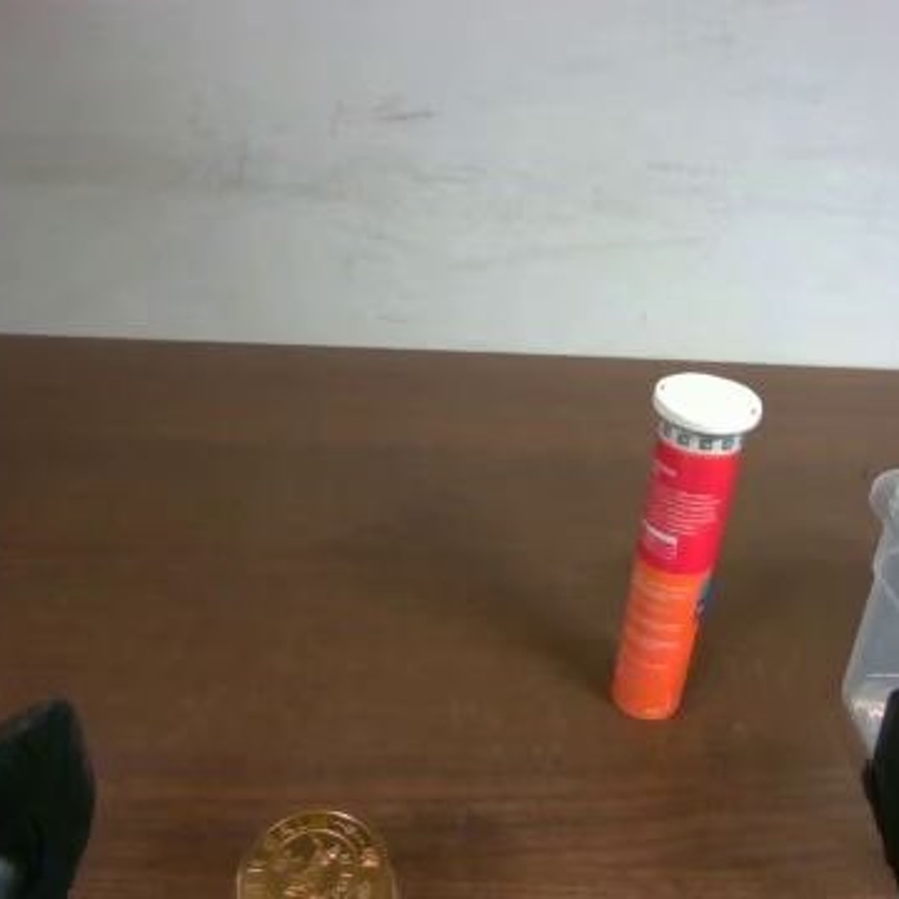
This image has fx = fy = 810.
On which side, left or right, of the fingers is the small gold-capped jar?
left
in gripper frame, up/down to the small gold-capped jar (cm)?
down: 11.3 cm
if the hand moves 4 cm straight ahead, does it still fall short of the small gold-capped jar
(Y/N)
Y
